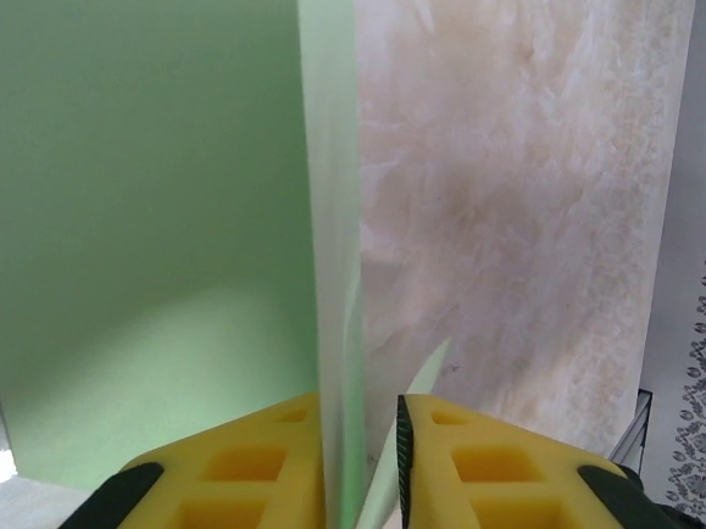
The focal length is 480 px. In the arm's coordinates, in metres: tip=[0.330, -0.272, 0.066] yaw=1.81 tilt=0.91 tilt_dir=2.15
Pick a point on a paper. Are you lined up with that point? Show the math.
Paper: at (327, 17)
Going straight down, the gripper lands at: (225, 348)
Error right in the picture ≈ 0.036 m
Error up in the picture ≈ 0.088 m
Picture right, in the arm's axes = (cos(yaw), sin(yaw)) = (cos(1.81), sin(1.81)) = (-0.237, 0.972)
Picture up, in the arm's axes = (-sin(yaw), cos(yaw)) = (-0.972, -0.237)
Move = error right · picture right + error up · picture up = 0.036 · (-0.237, 0.972) + 0.088 · (-0.972, -0.237) = (-0.094, 0.014) m
Target = tip + move = (0.330, -0.272) + (-0.094, 0.014) = (0.236, -0.258) m
Length of the move = √((-0.094)² + 0.014²) = 0.095 m
Lined up (within 0.02 m)? 0.095 ≥ 0.02, so no
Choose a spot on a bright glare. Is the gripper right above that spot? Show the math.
Bright glare: at (4, 462)
Going straight down, the gripper lands at: (225, 348)
Error right in the picture ≈ -0.048 m
Error up in the picture ≈ -0.009 m
Picture right, in the arm's axes = (cos(yaw), sin(yaw)) = (cos(1.81), sin(1.81)) = (-0.237, 0.972)
Picture up, in the arm's axes = (-sin(yaw), cos(yaw)) = (-0.972, -0.237)
Move = error right · picture right + error up · picture up = -0.048 · (-0.237, 0.972) + (-0.009) · (-0.972, -0.237) = (0.020, -0.045) m
Target = tip + move = (0.330, -0.272) + (0.020, -0.045) = (0.350, -0.317) m
Length of the move = √(0.020² + (-0.045)²) = 0.049 m
Lined up (within 0.02 m)? 0.049 ≥ 0.02, so no
